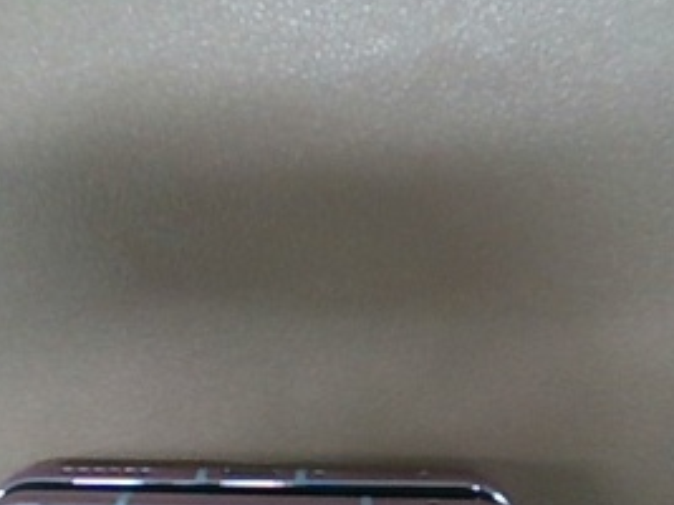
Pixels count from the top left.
(1) depth of the spot at <155, 36>
(Unit: inches) Round it. Say it as you would aloud.
Solution: Five inches
(2) Estimate how far from the lens the spot at <23, 195> is. (Unit: inches) Round it. Say it as you would aloud.
Solution: Five inches
(3) Distance of the spot at <104, 311> from the lens? (Unit: inches) Round it. Say it as you would aloud.
Solution: Five inches
(4) What's the range from the camera to the spot at <200, 347>? (Unit: inches) Round it. Say it as you would aloud.
Solution: Five inches
